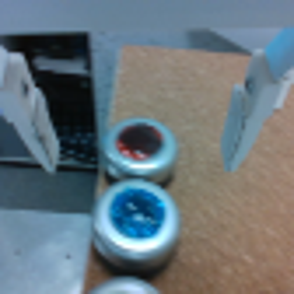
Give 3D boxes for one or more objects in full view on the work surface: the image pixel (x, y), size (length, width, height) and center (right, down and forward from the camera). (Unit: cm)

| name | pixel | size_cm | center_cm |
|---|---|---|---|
| round silver tin | [134, 222] | [6.6, 6.4, 4.4] | [-0.7, 6.5, 28.8] |
| round silver tin | [134, 148] | [6.4, 6.0, 4.0] | [-0.6, 1.1, 33.9] |

